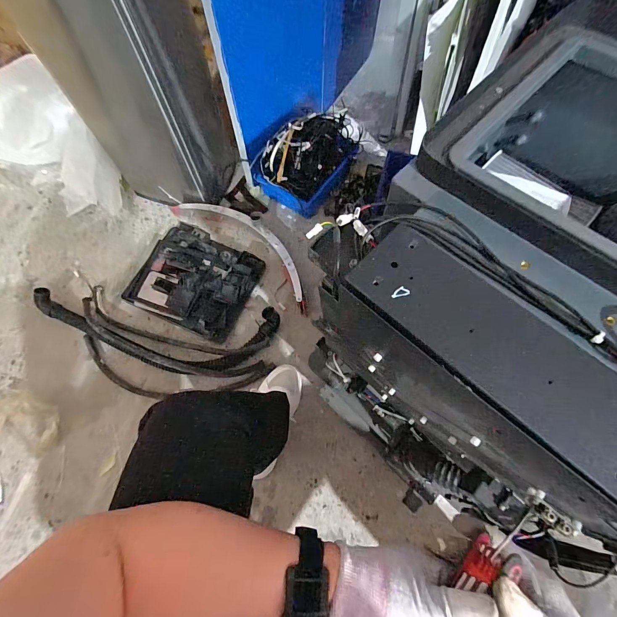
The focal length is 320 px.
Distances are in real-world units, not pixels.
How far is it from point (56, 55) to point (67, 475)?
42.09 inches

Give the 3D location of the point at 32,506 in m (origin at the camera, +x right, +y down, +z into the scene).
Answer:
(-0.656, 0.471, 0.770)

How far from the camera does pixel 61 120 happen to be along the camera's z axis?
878mm

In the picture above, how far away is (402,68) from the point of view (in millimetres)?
933

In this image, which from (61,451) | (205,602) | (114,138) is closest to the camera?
(205,602)

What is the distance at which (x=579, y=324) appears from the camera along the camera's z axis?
26.1 cm

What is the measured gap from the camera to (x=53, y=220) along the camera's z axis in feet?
3.501

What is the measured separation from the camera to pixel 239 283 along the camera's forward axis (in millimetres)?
906

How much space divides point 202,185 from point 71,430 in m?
0.751

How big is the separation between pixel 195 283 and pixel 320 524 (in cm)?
67.1

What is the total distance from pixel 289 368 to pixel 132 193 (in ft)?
2.657

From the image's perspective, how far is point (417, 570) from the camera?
0.273 meters

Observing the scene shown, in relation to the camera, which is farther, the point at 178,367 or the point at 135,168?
the point at 135,168

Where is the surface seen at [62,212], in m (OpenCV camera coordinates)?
(-0.813, -0.319, 1.069)

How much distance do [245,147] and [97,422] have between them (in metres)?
0.851

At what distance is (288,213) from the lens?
1052 millimetres

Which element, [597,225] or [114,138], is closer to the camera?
[597,225]

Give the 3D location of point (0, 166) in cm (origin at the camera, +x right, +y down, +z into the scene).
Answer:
(-98.2, -45.3, 103.1)

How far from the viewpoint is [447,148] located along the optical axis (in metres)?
0.343

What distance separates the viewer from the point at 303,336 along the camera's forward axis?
890mm

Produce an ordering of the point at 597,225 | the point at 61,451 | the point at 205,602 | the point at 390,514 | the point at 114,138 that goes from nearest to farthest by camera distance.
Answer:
the point at 205,602
the point at 597,225
the point at 390,514
the point at 61,451
the point at 114,138

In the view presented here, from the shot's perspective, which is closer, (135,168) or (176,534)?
(176,534)

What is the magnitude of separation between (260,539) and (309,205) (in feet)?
2.875
